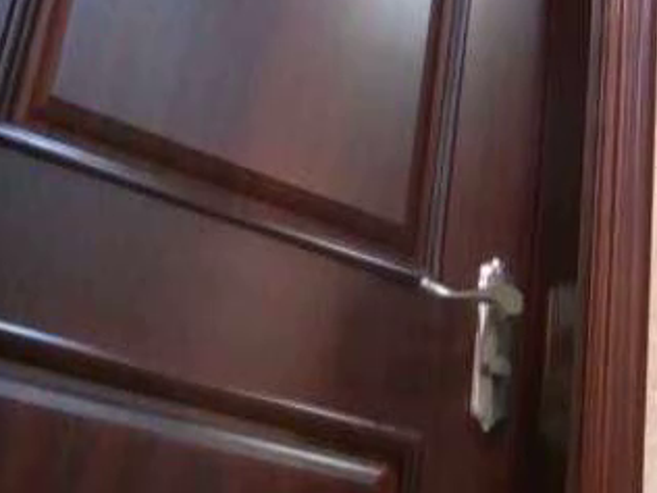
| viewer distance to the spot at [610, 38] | 743 mm |
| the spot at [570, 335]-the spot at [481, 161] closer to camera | The spot at [570, 335] |
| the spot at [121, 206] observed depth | 692 mm |
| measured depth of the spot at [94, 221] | 683 mm |
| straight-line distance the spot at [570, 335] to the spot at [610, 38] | 266 mm |
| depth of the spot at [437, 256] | 756 mm |
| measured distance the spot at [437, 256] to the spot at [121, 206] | 327 mm |
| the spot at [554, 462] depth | 649 mm |
